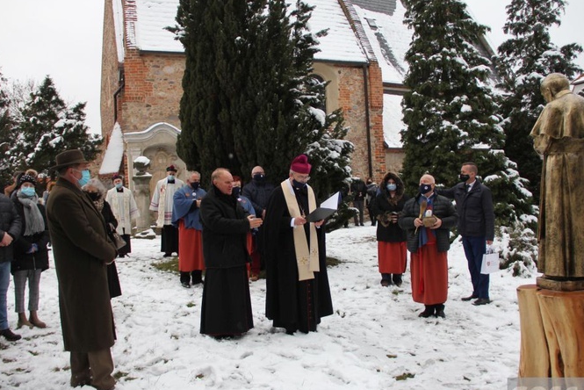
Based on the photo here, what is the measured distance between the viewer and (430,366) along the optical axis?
4967 mm

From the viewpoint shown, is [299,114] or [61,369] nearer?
[61,369]

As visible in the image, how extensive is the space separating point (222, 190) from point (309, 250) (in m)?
1.18

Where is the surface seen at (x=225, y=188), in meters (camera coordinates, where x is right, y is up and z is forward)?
(-0.73, 0.07, 5.61)

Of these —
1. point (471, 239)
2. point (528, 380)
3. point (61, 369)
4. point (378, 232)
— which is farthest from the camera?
point (378, 232)

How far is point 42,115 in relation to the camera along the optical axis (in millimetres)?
24346

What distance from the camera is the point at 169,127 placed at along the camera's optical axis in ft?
54.4

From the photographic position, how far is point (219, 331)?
542cm

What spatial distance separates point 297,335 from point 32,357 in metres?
2.73

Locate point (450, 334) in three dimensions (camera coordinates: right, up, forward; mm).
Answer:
(1838, -1619, 5941)

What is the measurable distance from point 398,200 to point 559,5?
14.4 m

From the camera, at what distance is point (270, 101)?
8863 mm

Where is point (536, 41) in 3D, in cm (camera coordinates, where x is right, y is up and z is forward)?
(881, 553, 1852)

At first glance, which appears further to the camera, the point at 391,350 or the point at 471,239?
the point at 471,239

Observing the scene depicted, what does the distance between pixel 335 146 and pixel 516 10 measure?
13466 millimetres

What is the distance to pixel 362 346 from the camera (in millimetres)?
5506

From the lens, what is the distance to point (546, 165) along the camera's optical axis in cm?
376

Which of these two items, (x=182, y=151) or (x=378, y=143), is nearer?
(x=182, y=151)

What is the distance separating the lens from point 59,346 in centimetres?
554

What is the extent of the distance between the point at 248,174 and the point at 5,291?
14.1 ft

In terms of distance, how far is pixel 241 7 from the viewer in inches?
359

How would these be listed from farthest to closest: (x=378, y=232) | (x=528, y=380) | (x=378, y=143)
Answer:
(x=378, y=143) > (x=378, y=232) > (x=528, y=380)

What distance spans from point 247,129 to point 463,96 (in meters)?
8.48
